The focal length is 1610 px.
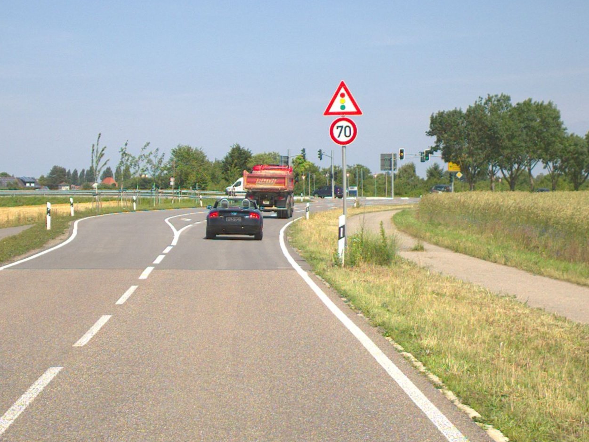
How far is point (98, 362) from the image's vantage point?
1399 centimetres

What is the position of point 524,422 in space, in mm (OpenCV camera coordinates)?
(1504, 1310, 10621)

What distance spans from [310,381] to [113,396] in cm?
177

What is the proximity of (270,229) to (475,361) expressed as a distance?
34949 mm

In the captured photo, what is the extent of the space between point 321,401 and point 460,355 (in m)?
3.22

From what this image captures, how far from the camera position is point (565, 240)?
1725 inches

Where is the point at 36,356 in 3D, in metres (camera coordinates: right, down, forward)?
(-2.35, 1.22, 14.58)

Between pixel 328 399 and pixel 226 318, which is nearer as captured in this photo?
pixel 328 399

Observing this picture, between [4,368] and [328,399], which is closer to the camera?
[328,399]

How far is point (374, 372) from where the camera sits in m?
13.5

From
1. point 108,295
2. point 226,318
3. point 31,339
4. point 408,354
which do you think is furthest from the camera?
point 108,295

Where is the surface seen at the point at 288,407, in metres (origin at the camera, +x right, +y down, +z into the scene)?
(-0.04, 1.29, 11.25)

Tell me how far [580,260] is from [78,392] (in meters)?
25.9

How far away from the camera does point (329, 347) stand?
50.7 feet

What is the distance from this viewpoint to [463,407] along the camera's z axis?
1134cm

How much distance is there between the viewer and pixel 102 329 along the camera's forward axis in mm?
17331

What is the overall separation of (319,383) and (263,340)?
3405 millimetres

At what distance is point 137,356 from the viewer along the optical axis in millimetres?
14476

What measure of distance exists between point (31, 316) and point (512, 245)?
27.3m

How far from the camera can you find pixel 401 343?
630 inches

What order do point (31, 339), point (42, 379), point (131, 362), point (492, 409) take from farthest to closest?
point (31, 339)
point (131, 362)
point (42, 379)
point (492, 409)

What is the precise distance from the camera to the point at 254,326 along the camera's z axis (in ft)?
57.8

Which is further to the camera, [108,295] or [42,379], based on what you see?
[108,295]
